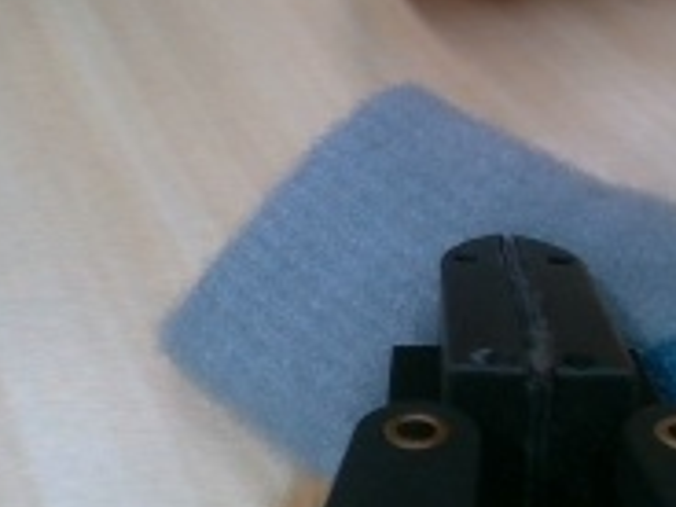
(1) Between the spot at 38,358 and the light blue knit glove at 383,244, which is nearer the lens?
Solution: the light blue knit glove at 383,244
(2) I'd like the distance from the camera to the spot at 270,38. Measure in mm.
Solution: 148 millimetres
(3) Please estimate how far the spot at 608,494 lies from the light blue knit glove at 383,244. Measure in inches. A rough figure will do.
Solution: 2 inches
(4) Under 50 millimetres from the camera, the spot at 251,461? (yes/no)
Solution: no
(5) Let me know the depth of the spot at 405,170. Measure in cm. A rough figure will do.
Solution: 11 centimetres
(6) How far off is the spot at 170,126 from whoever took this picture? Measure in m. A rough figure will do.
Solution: 0.14 metres
